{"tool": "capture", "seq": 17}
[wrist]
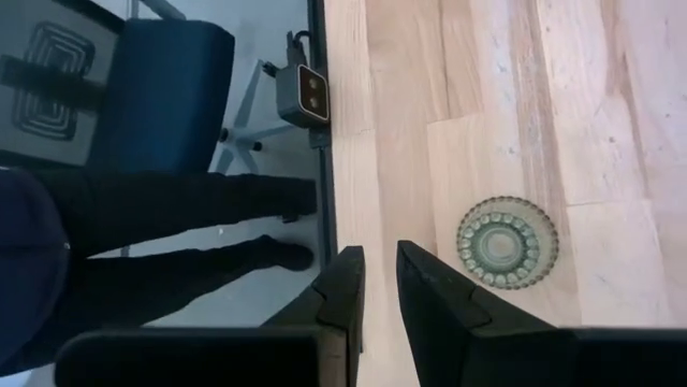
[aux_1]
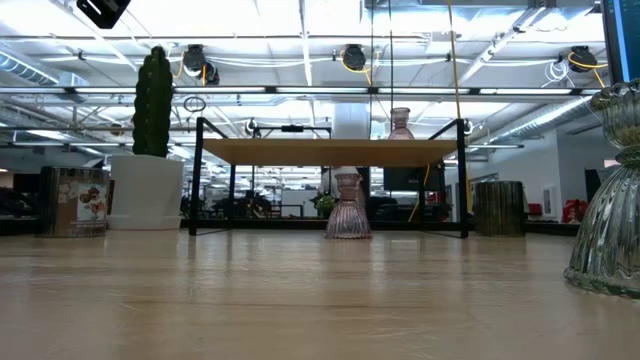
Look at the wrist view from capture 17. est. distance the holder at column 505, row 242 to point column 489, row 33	188 millimeters
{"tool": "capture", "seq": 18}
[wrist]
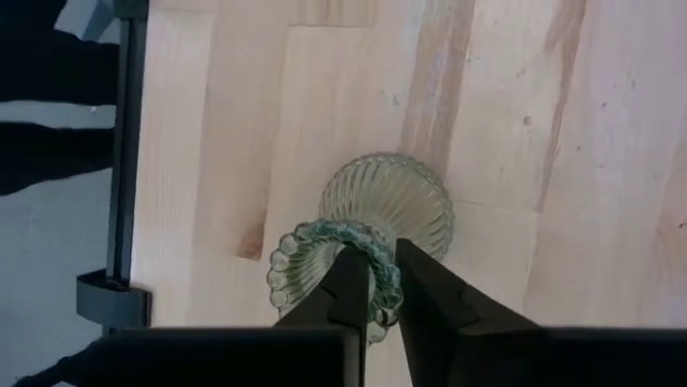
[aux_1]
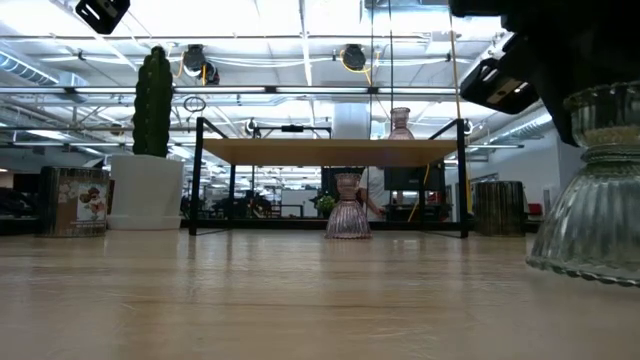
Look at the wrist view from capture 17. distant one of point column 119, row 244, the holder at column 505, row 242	point column 119, row 244
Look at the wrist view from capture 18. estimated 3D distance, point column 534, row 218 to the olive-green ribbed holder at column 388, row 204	70 millimeters
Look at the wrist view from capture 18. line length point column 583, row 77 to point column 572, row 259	84 millimeters
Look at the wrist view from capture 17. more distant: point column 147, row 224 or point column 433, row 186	point column 147, row 224
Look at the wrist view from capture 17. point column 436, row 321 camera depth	71 millimeters
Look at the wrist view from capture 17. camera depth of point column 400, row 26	319 millimeters
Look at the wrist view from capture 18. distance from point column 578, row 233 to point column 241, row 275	180 millimeters
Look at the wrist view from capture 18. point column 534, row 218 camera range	167 millimeters
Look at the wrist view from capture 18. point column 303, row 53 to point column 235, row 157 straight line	69 millimeters
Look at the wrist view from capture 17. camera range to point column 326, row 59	354 millimeters
